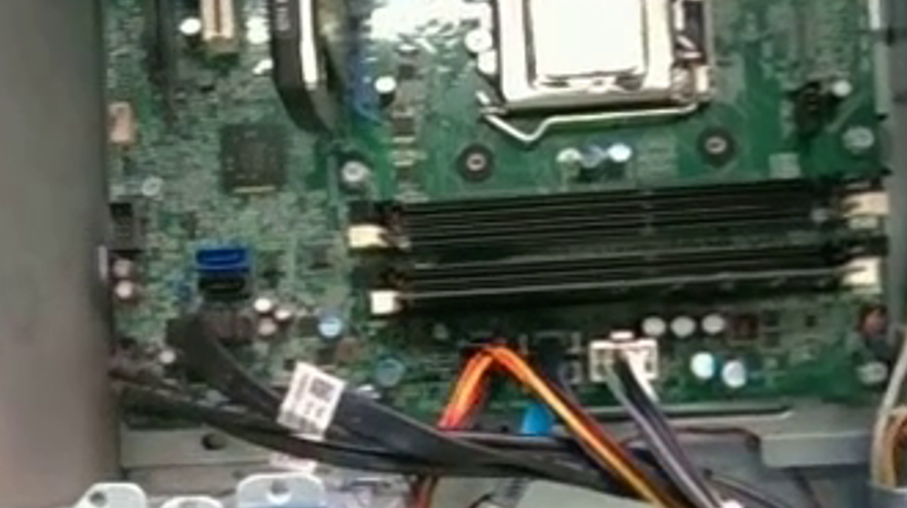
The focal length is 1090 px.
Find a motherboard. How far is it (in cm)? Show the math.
Pixel: (490, 39)
Endpoints: (109, 82), (873, 70)
Size in pixels = √((873 − 109)² + (82 − 70)²) = 764 px
Actual size ≈ 24.3 cm
Distance from the camera = focal length × actual size ÷ size in pixels = 1090 × 24.3 ÷ 764 = 34.7 cm
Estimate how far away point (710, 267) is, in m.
0.33
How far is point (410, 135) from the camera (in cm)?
34.7
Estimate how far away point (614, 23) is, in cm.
33.9
